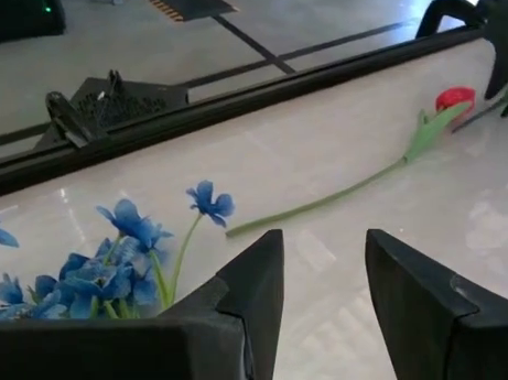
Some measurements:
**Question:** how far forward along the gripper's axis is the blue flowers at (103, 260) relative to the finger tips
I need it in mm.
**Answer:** 89

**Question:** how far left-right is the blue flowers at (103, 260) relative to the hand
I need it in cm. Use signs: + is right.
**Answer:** -12.5

